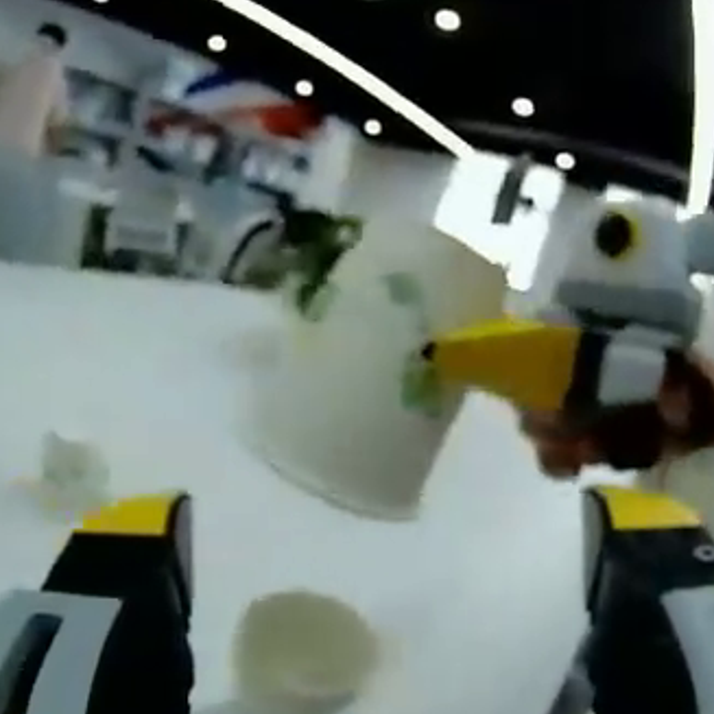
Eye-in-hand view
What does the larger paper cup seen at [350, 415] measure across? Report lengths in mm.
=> 52 millimetres.
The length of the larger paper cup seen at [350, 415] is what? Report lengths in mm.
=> 79 millimetres.
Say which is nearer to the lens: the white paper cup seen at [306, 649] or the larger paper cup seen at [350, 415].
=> The larger paper cup.
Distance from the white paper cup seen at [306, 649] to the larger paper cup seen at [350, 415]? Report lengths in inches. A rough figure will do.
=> 6 inches.
